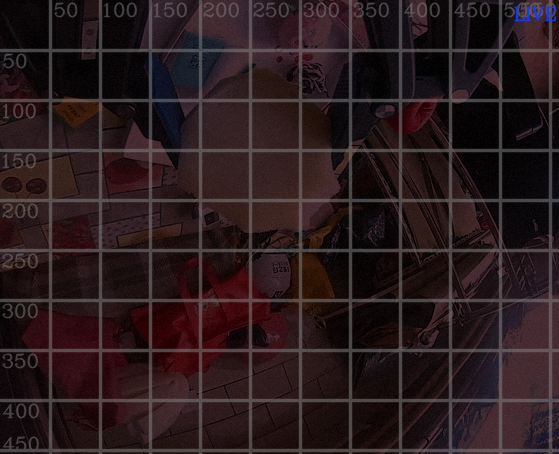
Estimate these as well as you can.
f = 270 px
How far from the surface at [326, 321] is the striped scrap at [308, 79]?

approx. 100.2 centimeters

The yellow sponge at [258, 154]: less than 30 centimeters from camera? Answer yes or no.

yes

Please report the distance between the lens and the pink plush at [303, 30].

approx. 25.1 centimeters

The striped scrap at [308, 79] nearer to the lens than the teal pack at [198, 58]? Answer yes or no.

no

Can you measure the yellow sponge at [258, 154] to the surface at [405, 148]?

approx. 156.7 centimeters

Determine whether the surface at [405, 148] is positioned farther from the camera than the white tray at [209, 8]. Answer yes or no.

yes

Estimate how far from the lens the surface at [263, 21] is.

approx. 25.8 centimeters

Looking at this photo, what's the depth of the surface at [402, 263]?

approx. 116.1 centimeters

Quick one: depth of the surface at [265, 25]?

approx. 26.3 centimeters

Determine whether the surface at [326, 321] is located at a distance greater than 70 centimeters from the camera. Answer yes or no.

yes

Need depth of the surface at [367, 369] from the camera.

approx. 107.2 centimeters

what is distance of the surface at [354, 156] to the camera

approx. 127.0 centimeters

